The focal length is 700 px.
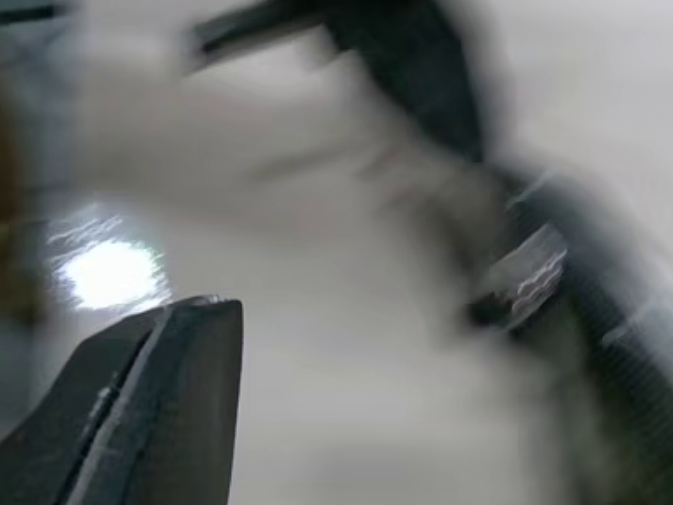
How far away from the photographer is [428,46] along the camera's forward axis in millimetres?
198

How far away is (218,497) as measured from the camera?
8.5 centimetres

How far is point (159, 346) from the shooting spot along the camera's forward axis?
7.5 centimetres

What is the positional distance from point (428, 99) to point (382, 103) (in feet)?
0.04

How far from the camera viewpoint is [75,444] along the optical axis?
0.207 ft

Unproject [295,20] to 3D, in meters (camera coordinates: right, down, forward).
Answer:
(-0.012, -0.070, 0.208)

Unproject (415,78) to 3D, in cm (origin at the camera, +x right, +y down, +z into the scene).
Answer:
(2.3, -5.0, 19.7)

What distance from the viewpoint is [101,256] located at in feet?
0.87

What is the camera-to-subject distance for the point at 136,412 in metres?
0.07

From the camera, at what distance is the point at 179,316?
0.08m

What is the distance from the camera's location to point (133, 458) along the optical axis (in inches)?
2.47

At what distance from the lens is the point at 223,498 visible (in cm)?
8.9

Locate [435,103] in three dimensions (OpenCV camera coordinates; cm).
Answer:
(2.8, -4.3, 19.6)
